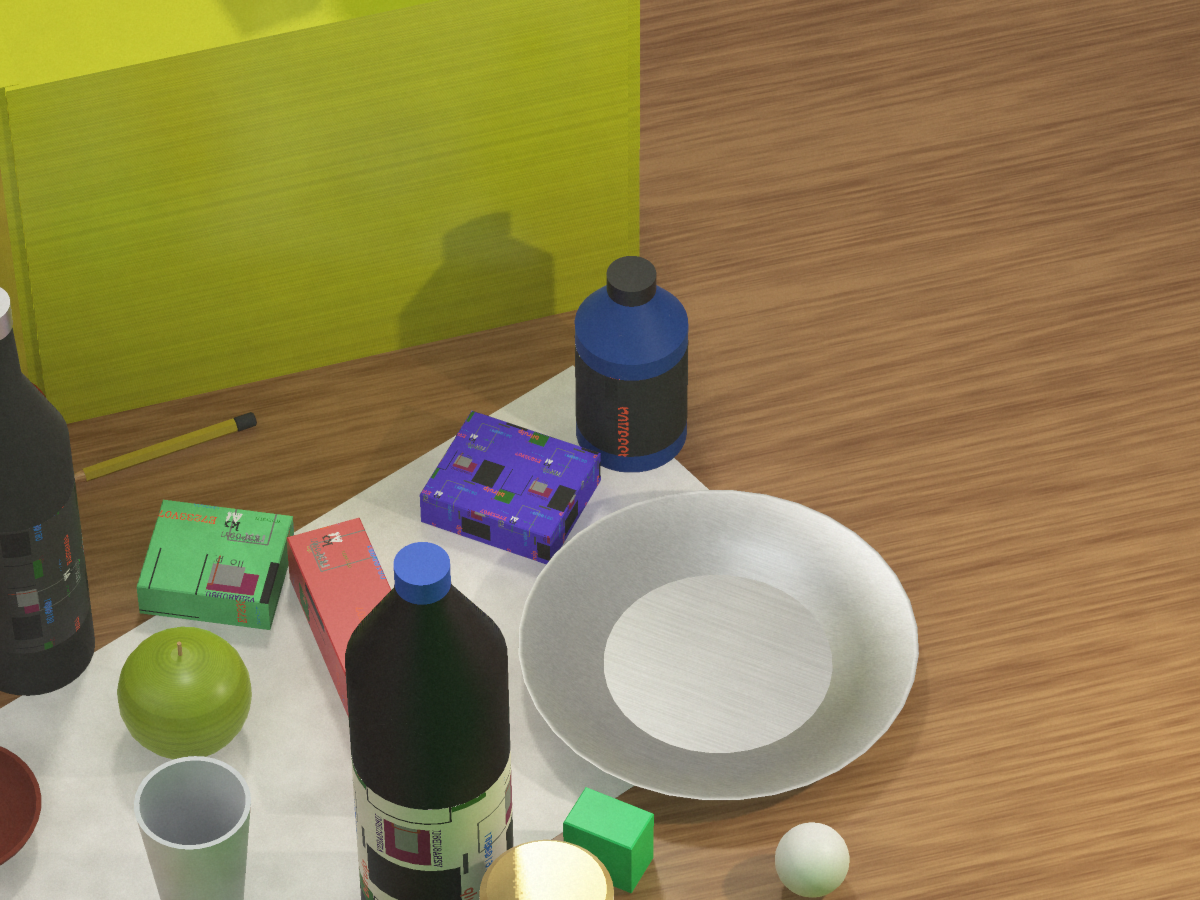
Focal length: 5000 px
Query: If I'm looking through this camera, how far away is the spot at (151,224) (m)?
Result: Roughly 3.01 m from the viewpoint.
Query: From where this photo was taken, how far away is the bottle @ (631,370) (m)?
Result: Roughly 3.02 m.
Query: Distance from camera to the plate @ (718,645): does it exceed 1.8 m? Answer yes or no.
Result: yes
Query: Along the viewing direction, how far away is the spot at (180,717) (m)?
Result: Depth: 2.89 m.
